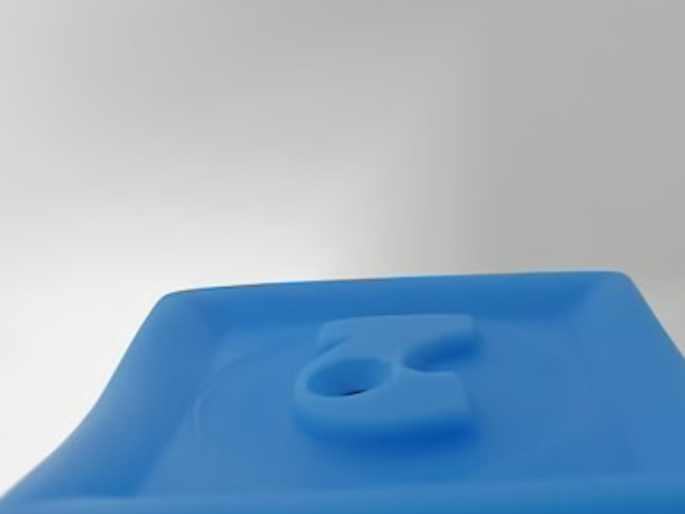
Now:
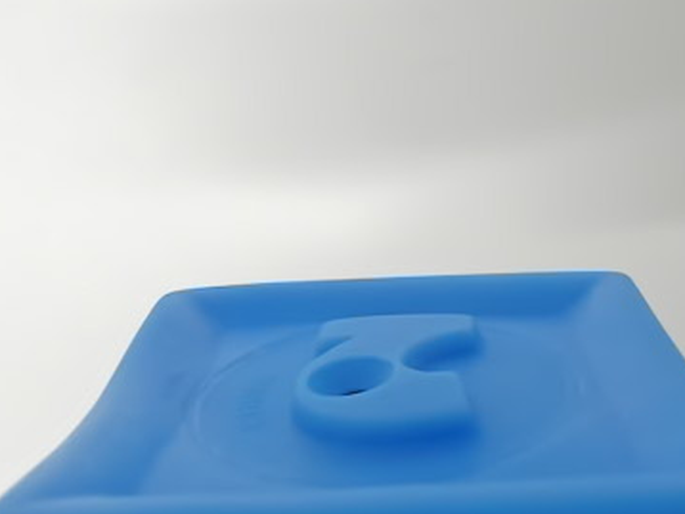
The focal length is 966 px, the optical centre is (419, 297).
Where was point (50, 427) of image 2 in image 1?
out of view
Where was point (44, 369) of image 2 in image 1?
out of view
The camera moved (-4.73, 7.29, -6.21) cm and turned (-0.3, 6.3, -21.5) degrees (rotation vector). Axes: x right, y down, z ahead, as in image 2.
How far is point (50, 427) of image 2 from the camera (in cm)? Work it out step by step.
Match in image 1: out of view, so can't triangulate
Depth ~ 27.9 cm
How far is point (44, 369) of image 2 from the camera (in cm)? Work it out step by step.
Match in image 1: out of view, so can't triangulate
Depth ~ 27.3 cm
